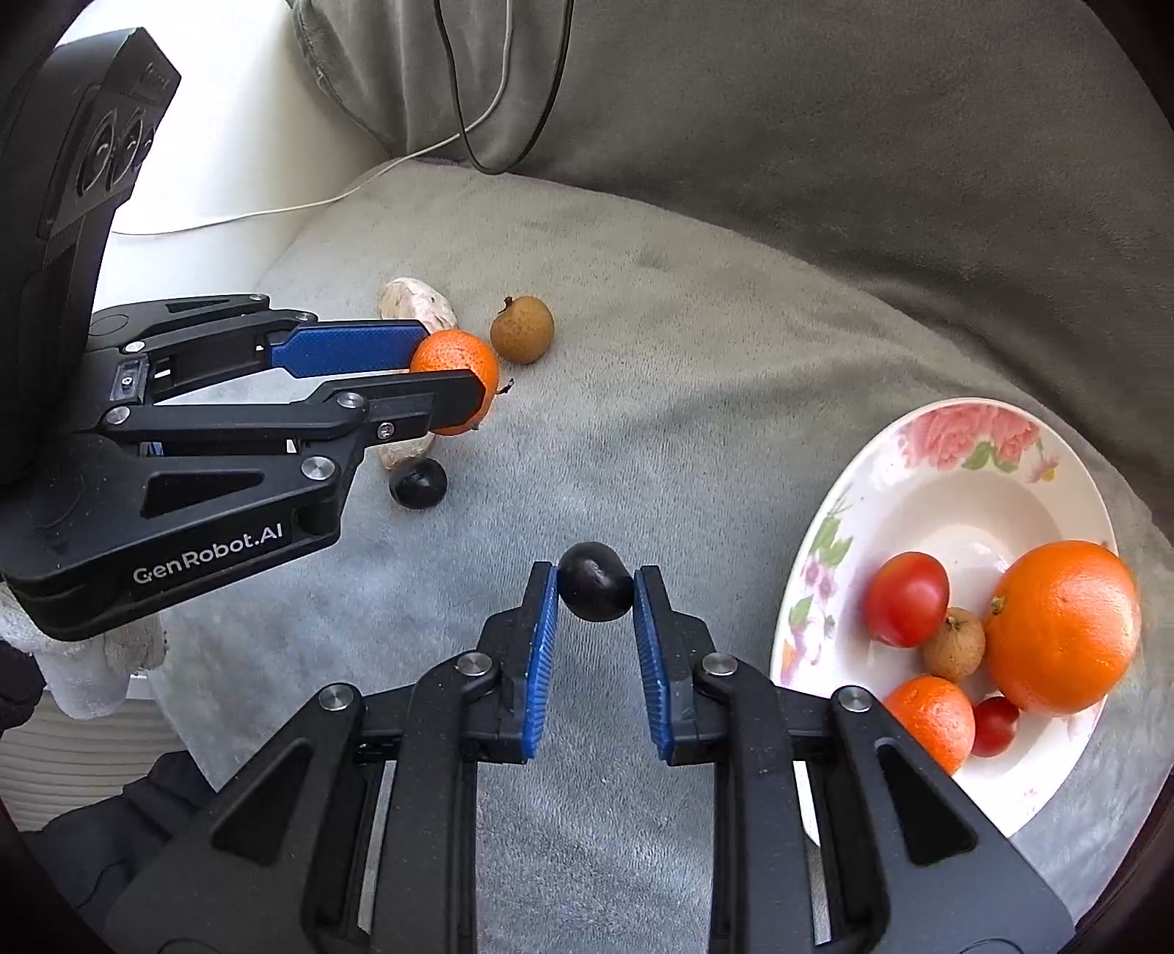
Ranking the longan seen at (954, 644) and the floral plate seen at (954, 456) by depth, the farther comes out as the floral plate.
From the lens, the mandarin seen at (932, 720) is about 3.5 in away.
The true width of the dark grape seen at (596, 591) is 0.8 in.
